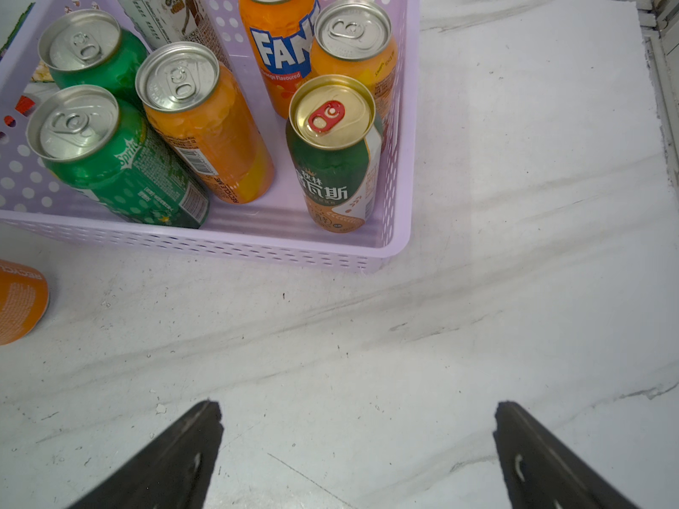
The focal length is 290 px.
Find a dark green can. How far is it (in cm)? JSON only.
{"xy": [98, 145], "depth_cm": 17.2}
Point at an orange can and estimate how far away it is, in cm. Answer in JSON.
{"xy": [279, 22], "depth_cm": 21.4}
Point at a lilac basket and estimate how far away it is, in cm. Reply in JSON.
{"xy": [78, 223], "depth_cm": 19.4}
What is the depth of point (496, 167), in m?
0.301
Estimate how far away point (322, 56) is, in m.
0.199
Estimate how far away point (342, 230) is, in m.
0.269
